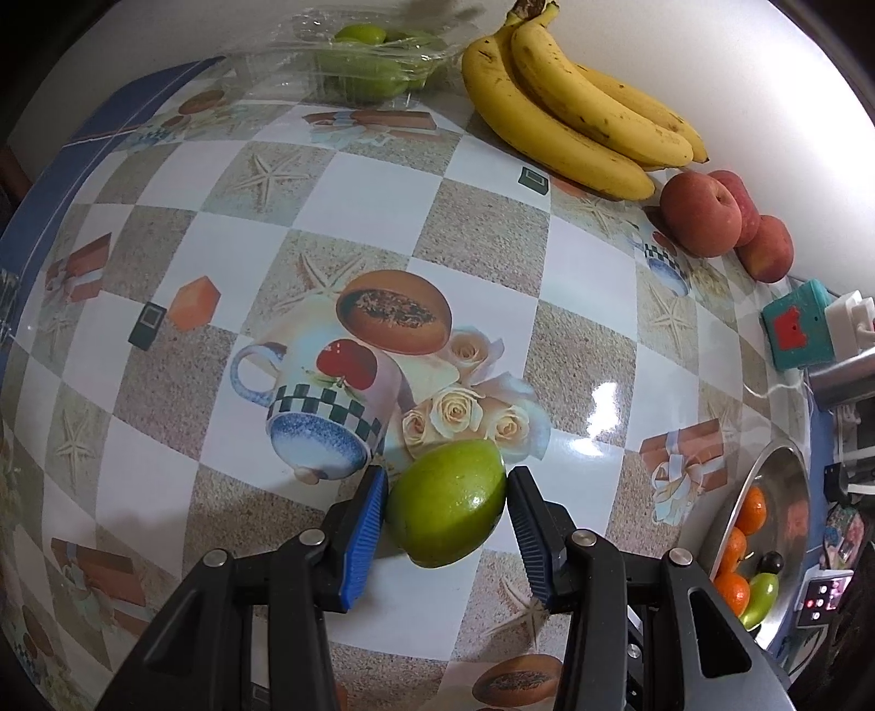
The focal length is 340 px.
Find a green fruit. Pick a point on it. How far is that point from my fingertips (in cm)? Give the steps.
Where the fingertips would meet: at (442, 472), depth ~ 13.1 cm
Green fruit: at (444, 507), depth ~ 10.3 cm
Ahead = object depth - fingertip depth = 10.3 - 13.1 = -2.8 cm
Right of the fingertips ~ 0.1 cm
Down from the fingertips ~ 0.4 cm
Straight-line distance = sqrt(ahead**2 + right**2 + down**2) = sqrt((-2.8)**2 + 0.1**2 + 0.4**2) = 2.8 cm
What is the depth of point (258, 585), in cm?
6.2
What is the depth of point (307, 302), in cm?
14.3
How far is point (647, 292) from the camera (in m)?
0.184
